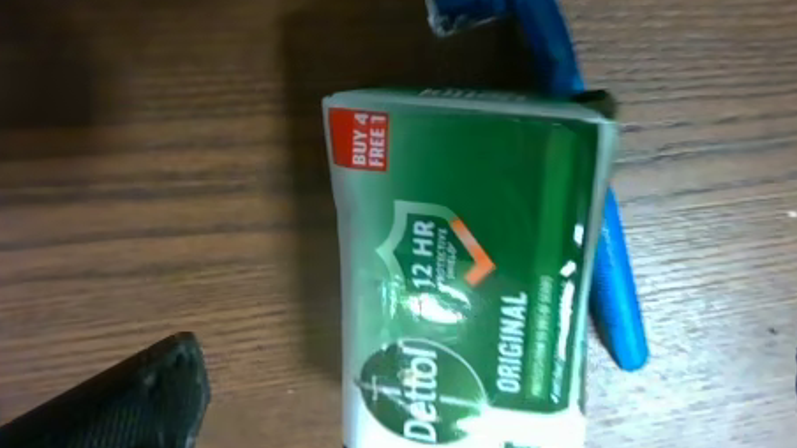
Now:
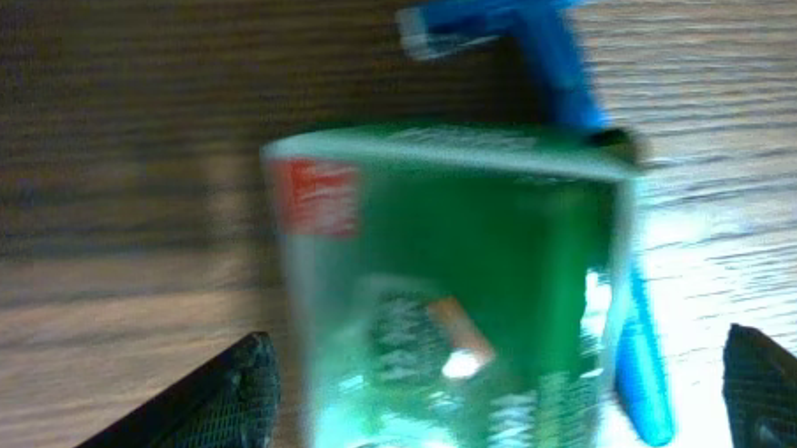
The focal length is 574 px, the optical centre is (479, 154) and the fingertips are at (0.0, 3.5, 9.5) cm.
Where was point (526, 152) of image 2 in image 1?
[528, 104]
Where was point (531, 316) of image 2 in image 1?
[527, 235]
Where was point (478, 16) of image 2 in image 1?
[487, 0]
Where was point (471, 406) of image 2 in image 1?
[476, 308]
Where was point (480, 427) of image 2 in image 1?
[482, 326]
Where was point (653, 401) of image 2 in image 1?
[626, 329]
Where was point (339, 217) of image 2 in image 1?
[377, 156]
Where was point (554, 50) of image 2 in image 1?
[547, 29]
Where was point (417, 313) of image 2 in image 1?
[432, 233]
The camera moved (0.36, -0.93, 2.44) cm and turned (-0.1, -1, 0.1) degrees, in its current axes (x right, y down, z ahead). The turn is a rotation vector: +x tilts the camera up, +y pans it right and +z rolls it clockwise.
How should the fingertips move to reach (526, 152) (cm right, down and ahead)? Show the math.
Match in image 1: (528, 104)
Lens distortion: small
Corrected for the turn = (528, 104) rotated by (0.1, 1, -0.1) degrees = (538, 103)
Disparity in y = 103 - 152 = -49 px
Pixels from centre = 103 - 154 = -51 px
Depth = (focal length * move down - pixels from centre * move ahead) / disparity = (574 * (-0.93) - (-51) * 2.44) / (-49) = (-533.82 - (-124.44)) / (-49) = -409.38 / (-49) = 8.4 cm
Right of the camera = (x - centre x) * depth / focal length = (526 - 479) * 8.4 / 574 = 0.7 cm
Down from the camera = (y - centre y) * depth / focal length = (152 - 154) * 8.4 / 574 = 0.0 cm
Offset = (right, down, depth) - fingertips = (0.7, 0.0, 8.4) - (0.0, 3.5, 9.5) = (0.7, -3.5, -1.1) cm
Would closing now pinch that exact spot? no
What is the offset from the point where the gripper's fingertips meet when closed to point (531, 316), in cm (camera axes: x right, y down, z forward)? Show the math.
Match in image 1: (527, 235)
Lens distortion: small
Corrected for the turn = (527, 235) rotated by (0.1, 1, -0.1) degrees = (537, 234)
Disparity in y = 234 - 316 = -82 px
Pixels from centre = 234 - 154 = 80 px
Depth = (focal length * move down - pixels from centre * move ahead) / disparity = (574 * (-0.93) - 80 * 2.44) / (-82) = (-533.82 - 195.2) / (-82) = -729.02 / (-82) = 8.9 cm
Right of the camera = (x - centre x) * depth / focal length = (531 - 479) * 8.9 / 574 = 0.8 cm
Down from the camera = (y - centre y) * depth / focal length = (316 - 154) * 8.9 / 574 = 2.5 cm
Offset = (right, down, depth) - fingertips = (0.8, 2.5, 8.9) - (0.0, 3.5, 9.5) = (0.8, -1.0, -0.6) cm
Would closing now pinch that exact spot? maybe
